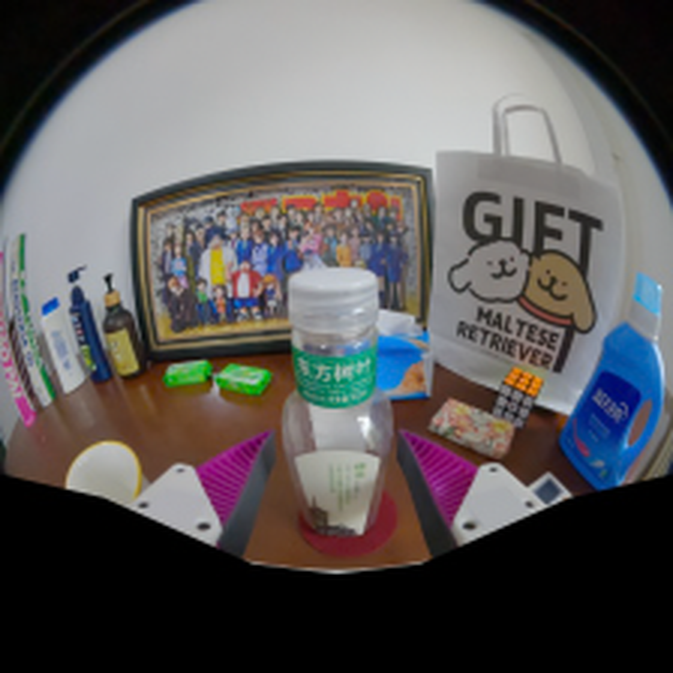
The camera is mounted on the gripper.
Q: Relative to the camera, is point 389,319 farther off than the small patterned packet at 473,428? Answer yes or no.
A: Yes.
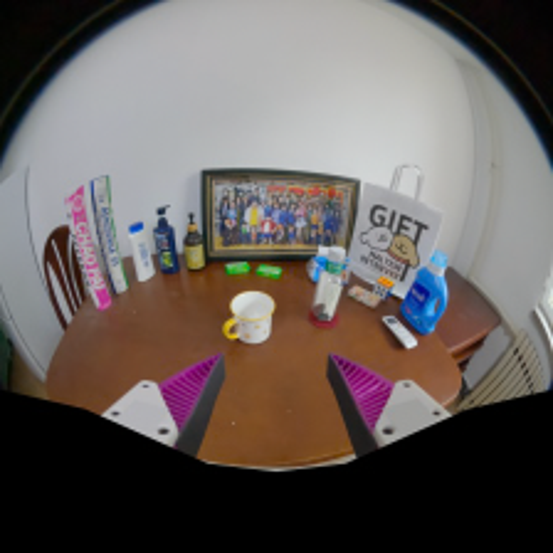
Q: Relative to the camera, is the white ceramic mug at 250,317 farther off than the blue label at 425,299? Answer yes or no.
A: No.
